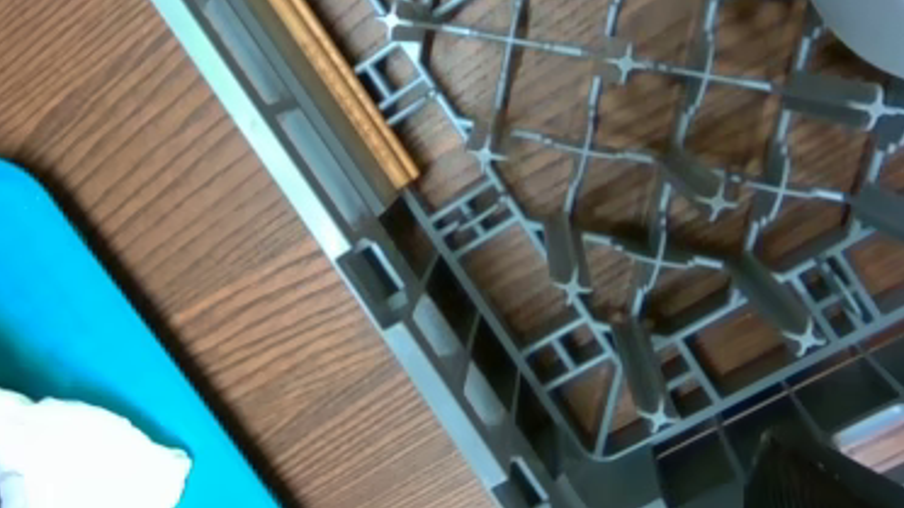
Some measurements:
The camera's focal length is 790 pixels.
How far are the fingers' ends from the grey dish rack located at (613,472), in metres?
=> 0.278
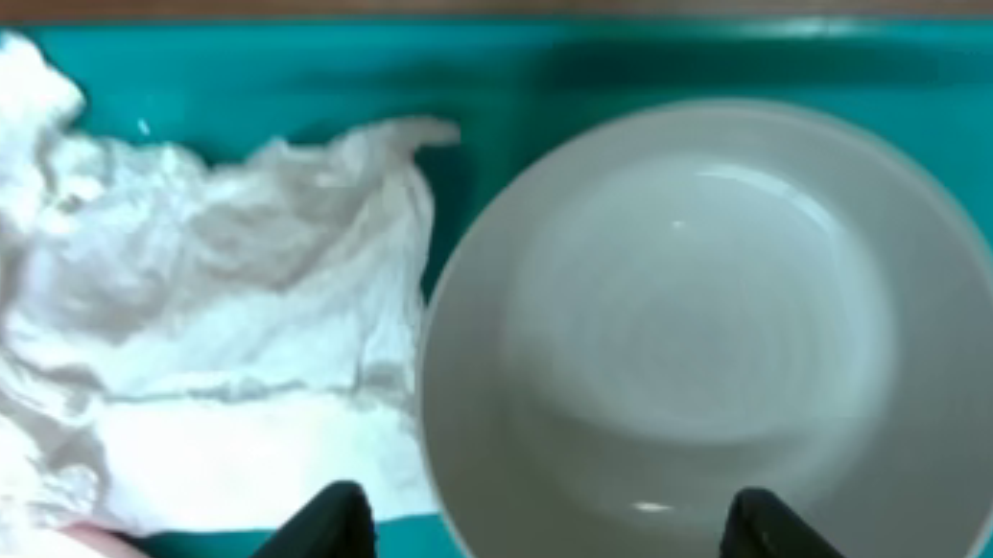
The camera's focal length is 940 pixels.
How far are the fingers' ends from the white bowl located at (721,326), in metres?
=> 0.142
